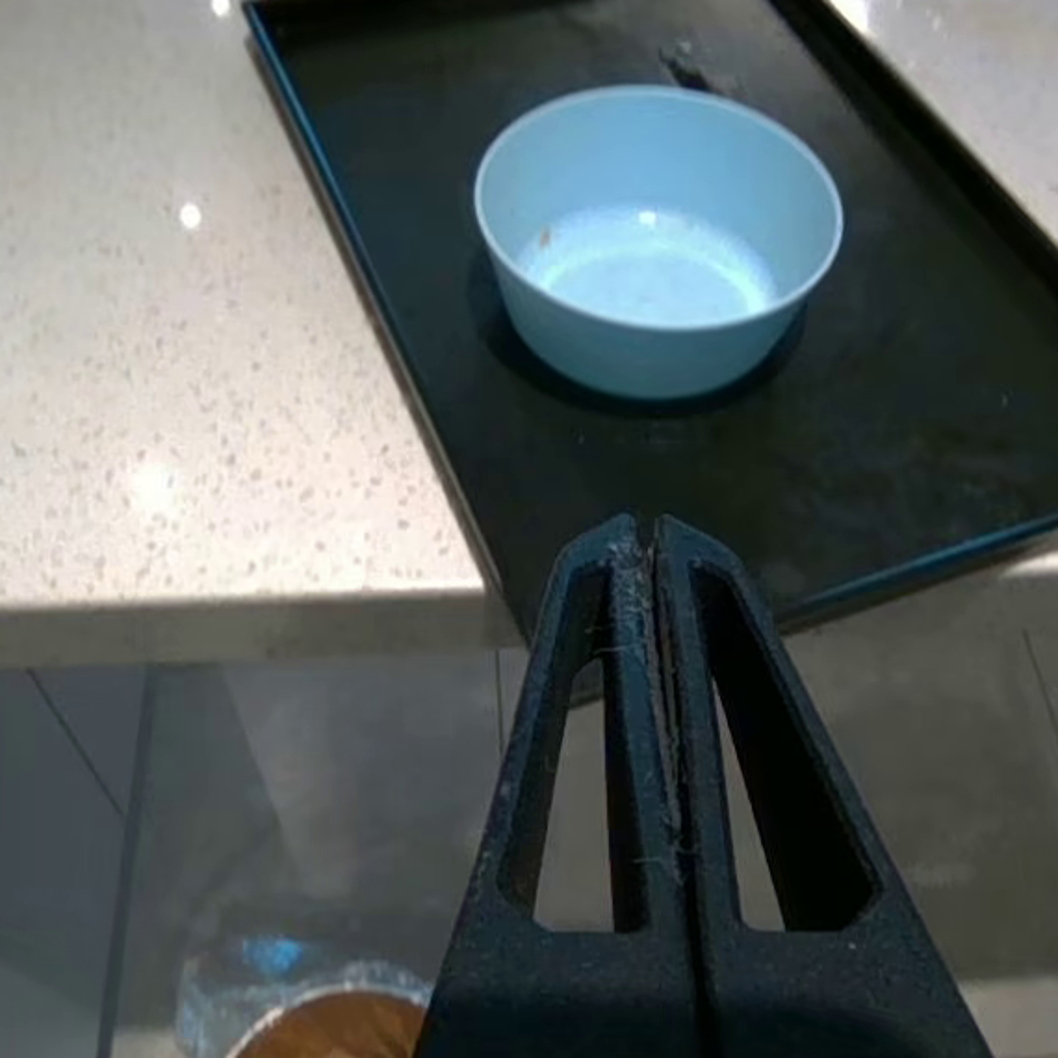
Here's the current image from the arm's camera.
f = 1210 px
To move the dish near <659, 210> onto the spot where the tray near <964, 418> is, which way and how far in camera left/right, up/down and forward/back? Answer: Right: 104 mm; down: 83 mm; back: 30 mm.
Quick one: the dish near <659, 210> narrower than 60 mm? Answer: No.
